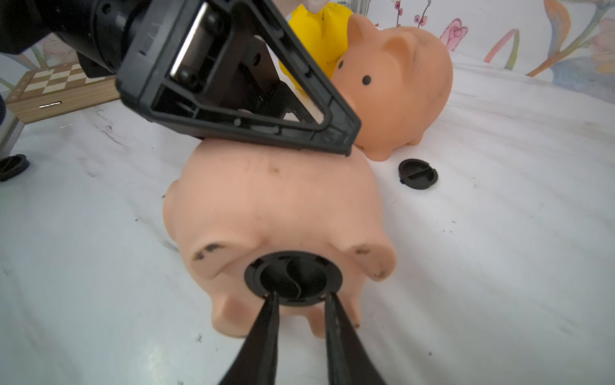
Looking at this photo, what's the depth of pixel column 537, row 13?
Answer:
Estimated at 34.3 cm.
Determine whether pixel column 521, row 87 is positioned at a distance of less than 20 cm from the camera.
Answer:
no
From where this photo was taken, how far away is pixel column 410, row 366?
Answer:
I'd say 12.2 cm.
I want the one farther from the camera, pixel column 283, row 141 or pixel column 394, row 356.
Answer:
Pixel column 394, row 356 is deeper.
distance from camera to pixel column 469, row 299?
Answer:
I'd say 14.2 cm.
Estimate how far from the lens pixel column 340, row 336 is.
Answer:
It's 6.9 cm away.
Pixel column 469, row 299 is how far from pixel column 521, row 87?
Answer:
34.4 cm
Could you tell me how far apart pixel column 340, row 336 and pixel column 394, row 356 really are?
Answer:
My estimate is 8.5 cm.
